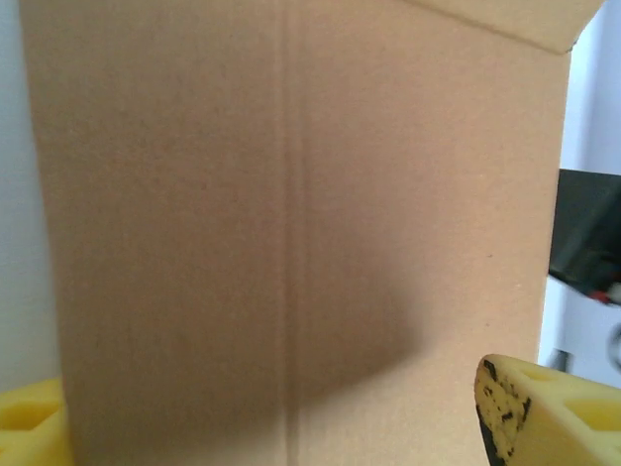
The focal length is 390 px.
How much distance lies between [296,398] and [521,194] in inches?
3.59

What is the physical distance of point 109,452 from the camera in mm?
70

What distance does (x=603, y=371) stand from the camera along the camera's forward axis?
1.991ft

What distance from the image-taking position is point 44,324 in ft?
0.276

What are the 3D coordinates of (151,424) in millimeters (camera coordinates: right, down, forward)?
(-30, 36, 73)

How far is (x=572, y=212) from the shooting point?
0.733 feet

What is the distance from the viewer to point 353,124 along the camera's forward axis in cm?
8.6

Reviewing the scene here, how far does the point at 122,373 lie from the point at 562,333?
2.426ft

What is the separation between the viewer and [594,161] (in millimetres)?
582

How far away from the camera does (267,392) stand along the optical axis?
0.277ft

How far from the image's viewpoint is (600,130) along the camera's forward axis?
57.1 cm

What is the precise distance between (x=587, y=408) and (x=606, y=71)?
670 millimetres

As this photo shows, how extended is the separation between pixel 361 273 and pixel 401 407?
43 millimetres

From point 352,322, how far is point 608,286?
0.205m

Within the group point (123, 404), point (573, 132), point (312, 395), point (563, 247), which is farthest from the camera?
point (573, 132)

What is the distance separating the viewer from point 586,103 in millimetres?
550

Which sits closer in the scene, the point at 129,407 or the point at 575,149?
the point at 129,407

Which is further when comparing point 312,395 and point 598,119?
point 598,119

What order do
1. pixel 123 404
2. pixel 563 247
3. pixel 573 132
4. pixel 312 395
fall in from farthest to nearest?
pixel 573 132 → pixel 563 247 → pixel 312 395 → pixel 123 404

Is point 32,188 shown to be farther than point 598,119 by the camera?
No

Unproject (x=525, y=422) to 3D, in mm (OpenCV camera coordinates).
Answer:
(40, 36, 73)

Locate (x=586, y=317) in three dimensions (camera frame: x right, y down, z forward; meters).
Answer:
(0.435, 0.133, 0.608)

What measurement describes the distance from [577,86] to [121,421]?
1.980ft
